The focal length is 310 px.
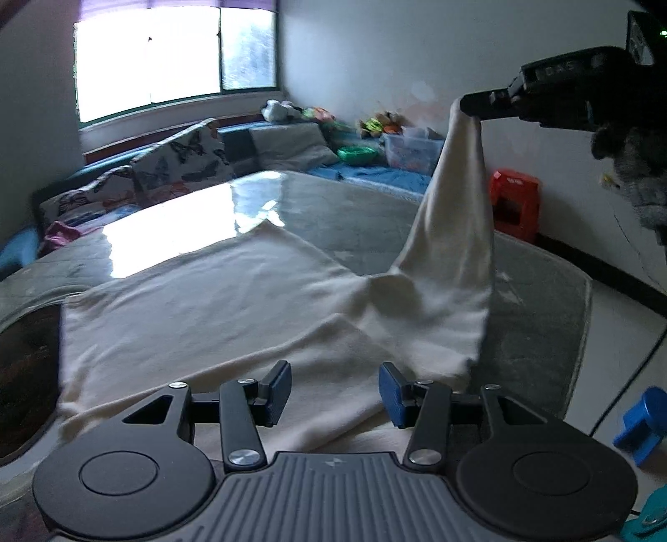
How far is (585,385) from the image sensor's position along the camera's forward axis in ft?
3.156

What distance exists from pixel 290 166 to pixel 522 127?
5.098ft

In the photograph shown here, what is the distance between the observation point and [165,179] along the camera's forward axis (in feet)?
4.965

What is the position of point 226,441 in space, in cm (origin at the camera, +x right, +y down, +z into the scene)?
(-2.7, 3.7, 6.7)

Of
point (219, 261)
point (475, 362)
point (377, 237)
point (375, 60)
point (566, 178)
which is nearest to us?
point (475, 362)

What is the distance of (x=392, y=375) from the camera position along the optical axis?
0.384 ft

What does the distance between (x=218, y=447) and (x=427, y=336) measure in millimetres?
155

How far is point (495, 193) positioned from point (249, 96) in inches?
92.57

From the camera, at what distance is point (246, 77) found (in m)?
2.401

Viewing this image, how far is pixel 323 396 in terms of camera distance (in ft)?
0.577

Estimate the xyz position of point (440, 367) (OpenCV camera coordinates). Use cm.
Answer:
(6.6, 4.5, 18.1)

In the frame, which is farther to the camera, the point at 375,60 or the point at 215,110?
the point at 215,110

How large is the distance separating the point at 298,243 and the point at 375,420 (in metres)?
0.222

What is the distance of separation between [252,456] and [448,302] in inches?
8.45

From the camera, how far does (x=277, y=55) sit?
2.460 metres

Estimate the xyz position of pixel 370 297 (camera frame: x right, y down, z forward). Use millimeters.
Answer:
(28, 3, 239)

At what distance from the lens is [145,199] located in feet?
4.803

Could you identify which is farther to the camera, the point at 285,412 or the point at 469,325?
the point at 469,325

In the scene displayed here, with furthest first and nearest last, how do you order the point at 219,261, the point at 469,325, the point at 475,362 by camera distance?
the point at 219,261 → the point at 469,325 → the point at 475,362

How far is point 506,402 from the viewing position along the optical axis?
8.3cm

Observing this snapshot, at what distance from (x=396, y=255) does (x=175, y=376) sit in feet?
0.818

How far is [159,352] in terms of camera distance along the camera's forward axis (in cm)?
20.6
